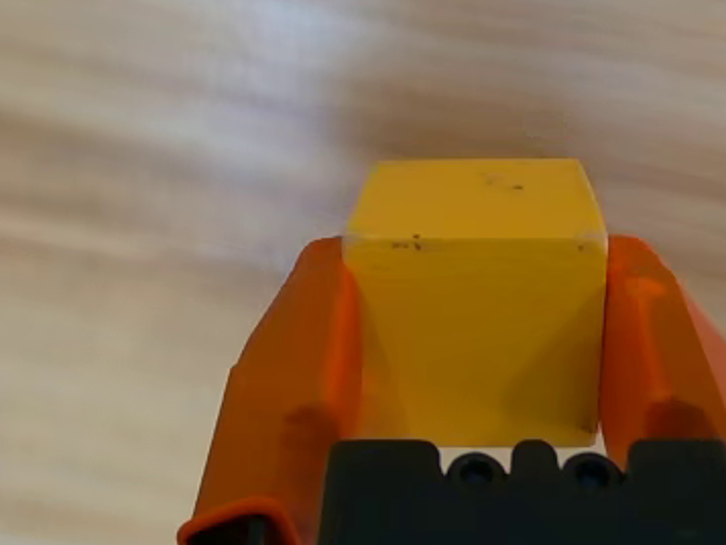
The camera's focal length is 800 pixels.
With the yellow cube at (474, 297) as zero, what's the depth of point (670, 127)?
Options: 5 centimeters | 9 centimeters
5 centimeters
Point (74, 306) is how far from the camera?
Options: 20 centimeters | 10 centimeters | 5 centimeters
20 centimeters
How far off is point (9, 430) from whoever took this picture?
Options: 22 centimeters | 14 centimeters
22 centimeters
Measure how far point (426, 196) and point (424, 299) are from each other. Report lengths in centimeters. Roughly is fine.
2 centimeters
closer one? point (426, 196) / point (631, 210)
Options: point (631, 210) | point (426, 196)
point (426, 196)
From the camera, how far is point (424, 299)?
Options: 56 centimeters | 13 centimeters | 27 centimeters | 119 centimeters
13 centimeters
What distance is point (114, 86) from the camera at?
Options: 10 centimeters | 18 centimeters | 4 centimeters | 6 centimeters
18 centimeters
